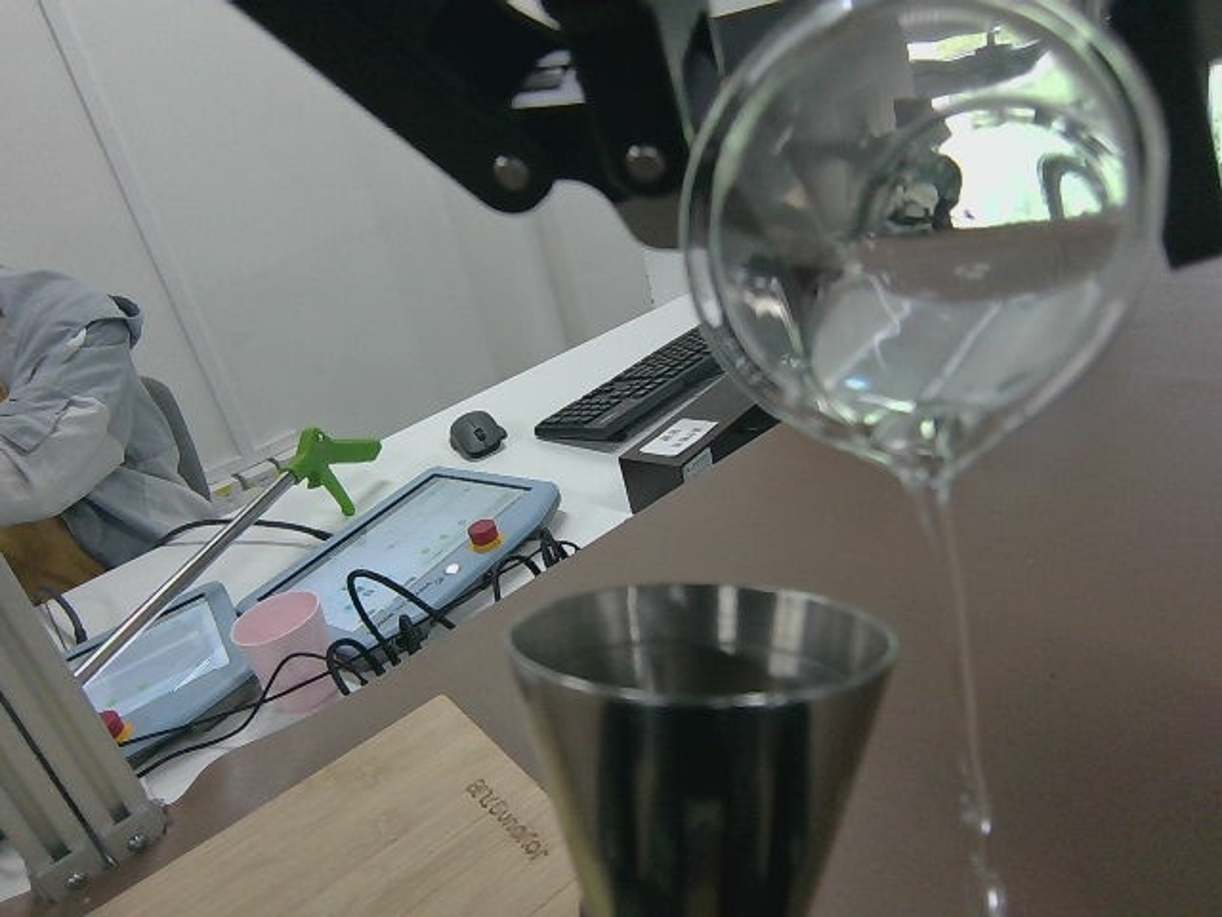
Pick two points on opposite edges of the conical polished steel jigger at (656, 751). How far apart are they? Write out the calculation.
True span ≈ 3.6 cm
Endpoints: (539, 751), (860, 751)
Apparent span = 860 - 539 = 321 px
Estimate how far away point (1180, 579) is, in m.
0.509
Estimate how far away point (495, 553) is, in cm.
86.4
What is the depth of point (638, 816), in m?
0.102
